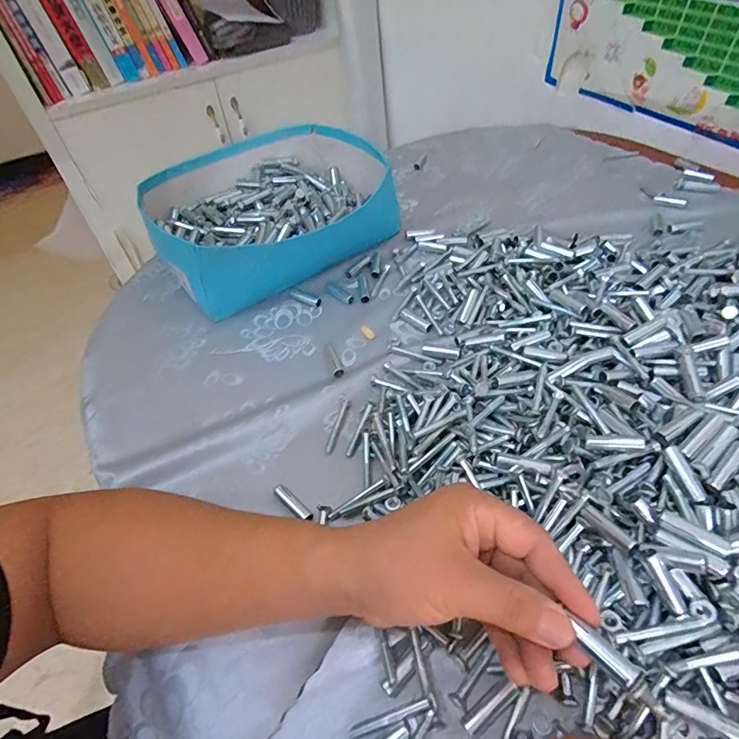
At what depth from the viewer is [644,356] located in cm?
41.2

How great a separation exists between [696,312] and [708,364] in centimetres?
7.9

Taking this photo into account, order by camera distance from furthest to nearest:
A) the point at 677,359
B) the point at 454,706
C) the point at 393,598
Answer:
the point at 677,359
the point at 454,706
the point at 393,598

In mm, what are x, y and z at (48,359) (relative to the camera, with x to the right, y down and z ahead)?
(-1142, -37, 1604)

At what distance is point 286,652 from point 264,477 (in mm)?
135

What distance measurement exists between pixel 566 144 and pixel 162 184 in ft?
2.06

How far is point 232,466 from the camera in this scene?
39.3 cm

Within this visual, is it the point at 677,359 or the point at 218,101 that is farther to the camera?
the point at 218,101

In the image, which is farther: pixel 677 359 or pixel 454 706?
pixel 677 359

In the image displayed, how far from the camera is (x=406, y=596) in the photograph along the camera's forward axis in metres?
0.23

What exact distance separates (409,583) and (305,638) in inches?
4.75

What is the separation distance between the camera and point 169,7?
3.403 ft

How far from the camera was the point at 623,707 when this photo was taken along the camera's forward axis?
0.26 m

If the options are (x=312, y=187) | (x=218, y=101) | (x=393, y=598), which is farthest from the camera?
(x=218, y=101)

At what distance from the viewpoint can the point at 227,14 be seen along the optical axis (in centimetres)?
110.2

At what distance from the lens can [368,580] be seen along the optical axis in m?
0.24

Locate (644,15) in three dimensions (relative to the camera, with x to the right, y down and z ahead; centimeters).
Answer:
(39.7, -51.2, 65.1)

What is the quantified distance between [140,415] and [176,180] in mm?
337

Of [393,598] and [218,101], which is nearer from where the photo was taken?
[393,598]

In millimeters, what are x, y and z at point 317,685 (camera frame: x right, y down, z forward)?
(-33, 198, 282)

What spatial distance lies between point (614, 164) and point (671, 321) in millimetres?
389

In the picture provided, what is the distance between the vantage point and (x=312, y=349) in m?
0.48

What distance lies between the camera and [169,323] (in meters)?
0.53
